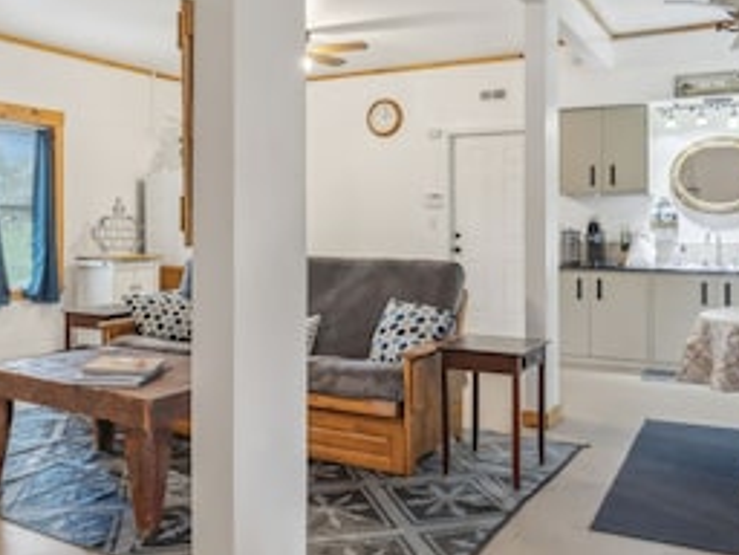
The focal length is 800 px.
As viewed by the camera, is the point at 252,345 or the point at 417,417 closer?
the point at 252,345

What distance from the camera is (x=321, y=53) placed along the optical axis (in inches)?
259

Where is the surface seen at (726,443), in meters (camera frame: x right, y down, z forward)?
(1.80, 0.84, 4.47)

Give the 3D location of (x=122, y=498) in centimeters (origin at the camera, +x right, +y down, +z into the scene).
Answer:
(-105, 92, 331)

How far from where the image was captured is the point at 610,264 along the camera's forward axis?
6.90 metres

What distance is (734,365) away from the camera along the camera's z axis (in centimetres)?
335

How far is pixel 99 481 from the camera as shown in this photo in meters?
3.51

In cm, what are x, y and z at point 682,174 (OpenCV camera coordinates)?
(243, -84, 671)

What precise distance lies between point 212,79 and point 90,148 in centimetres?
562

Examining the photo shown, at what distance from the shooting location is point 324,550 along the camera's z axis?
9.50 feet

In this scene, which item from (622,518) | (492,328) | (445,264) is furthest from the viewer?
(492,328)

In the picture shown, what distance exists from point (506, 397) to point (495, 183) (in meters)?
2.80

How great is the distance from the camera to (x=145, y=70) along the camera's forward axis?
7.48m

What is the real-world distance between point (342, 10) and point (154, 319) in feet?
8.63

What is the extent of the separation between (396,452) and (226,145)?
2.24 metres

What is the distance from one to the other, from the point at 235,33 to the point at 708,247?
5.74 metres

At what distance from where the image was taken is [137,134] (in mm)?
7443

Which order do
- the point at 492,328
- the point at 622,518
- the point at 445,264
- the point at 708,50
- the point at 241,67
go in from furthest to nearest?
the point at 492,328
the point at 708,50
the point at 445,264
the point at 622,518
the point at 241,67

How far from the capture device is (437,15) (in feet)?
19.3

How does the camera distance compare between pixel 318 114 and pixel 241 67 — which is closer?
pixel 241 67

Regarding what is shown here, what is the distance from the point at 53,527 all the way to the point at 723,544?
2475 mm

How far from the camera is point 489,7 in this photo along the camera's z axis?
5.68 m

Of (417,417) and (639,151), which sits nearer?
(417,417)
